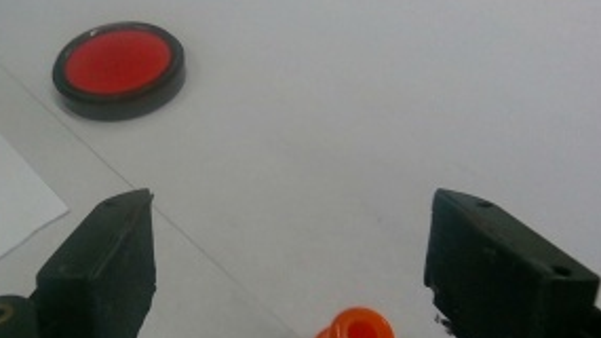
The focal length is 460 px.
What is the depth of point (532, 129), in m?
0.214
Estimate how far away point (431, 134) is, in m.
0.215
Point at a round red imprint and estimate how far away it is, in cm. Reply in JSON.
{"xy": [119, 62], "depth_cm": 24.0}
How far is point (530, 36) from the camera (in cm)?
25.7
